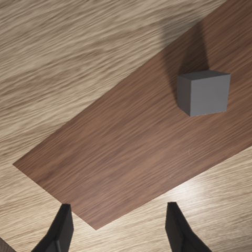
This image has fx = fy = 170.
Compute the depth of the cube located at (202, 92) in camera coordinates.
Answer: It's 0.194 m away.
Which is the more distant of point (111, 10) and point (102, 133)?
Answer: It's point (102, 133).
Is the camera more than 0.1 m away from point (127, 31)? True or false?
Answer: true
